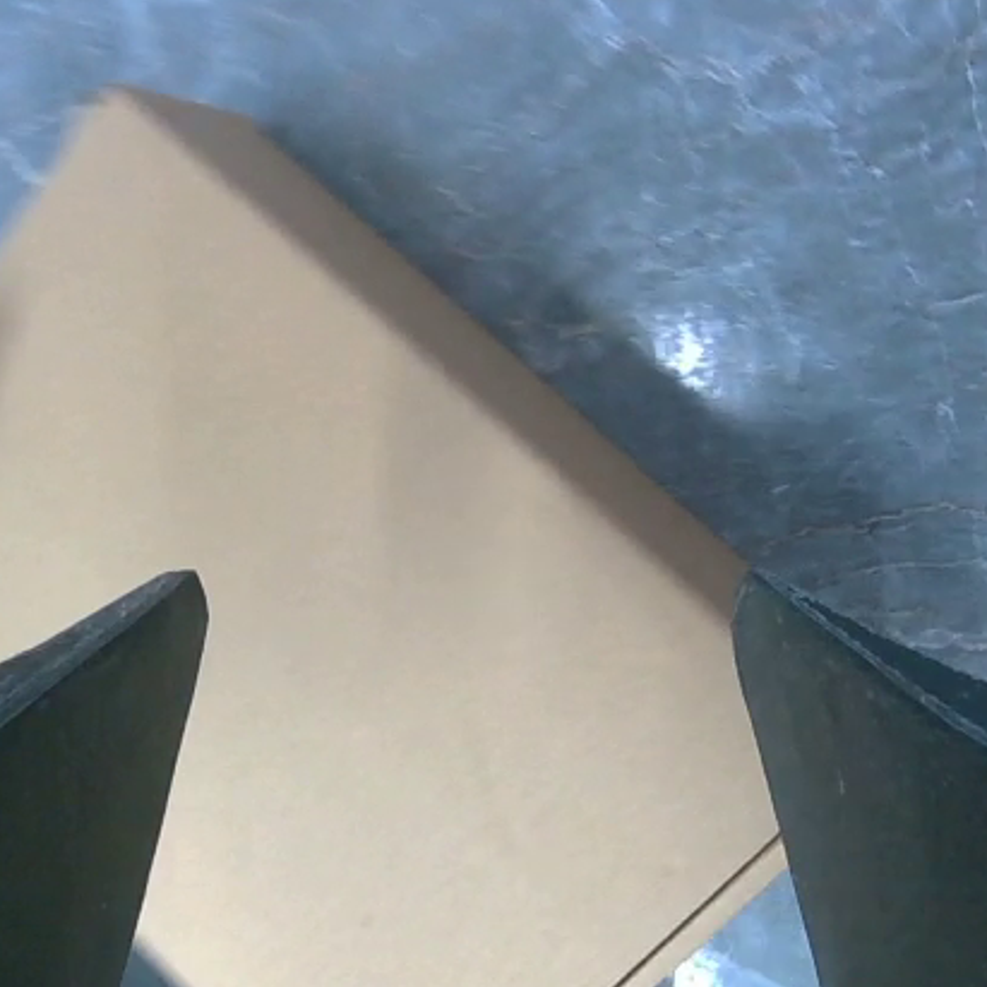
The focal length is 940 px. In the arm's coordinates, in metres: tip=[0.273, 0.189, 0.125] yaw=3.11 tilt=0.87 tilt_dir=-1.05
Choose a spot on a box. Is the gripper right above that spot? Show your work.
Box: pixel (469, 805)
Where the gripper would land: (631, 514)
Gap right in the image ≈ -0.030 m
Gap up in the image ≈ -0.068 m
Image right, in the arm's axes = (cos(yaw), sin(yaw)) = (cos(3.11), sin(3.11)) = (-1.000, 0.032)
Image up, in the arm's axes = (-sin(yaw), cos(yaw)) = (-0.032, -1.000)
Move = gap right · image right + gap up · image up = -0.030 · (-1.000, 0.032) + (-0.068) · (-0.032, -1.000) = (0.032, 0.067) m
Target = tip + move = (0.273, 0.189) + (0.032, 0.067) = (0.305, 0.256) m
Distance to move = √(0.032² + 0.067²) = 0.074 m
Lined up (within 0.02 m)? 0.074 ≥ 0.02, so no
